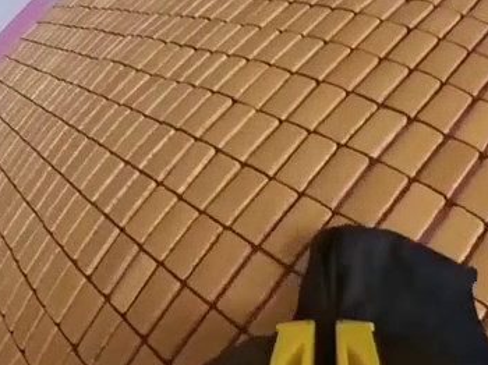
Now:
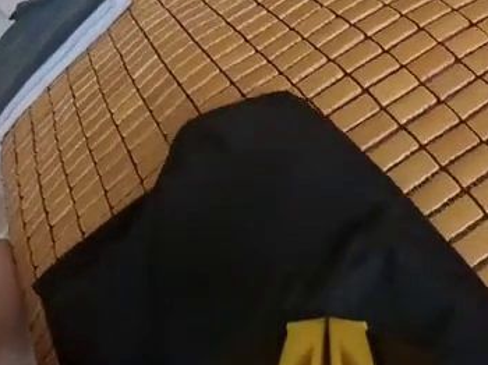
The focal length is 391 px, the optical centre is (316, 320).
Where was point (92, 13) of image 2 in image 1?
out of view
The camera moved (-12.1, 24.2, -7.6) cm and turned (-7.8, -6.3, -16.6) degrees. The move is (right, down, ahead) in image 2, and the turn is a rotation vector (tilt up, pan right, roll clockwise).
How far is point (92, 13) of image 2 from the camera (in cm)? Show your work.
In image 1: out of view, so can't triangulate
Estimated depth ≈ 36.6 cm
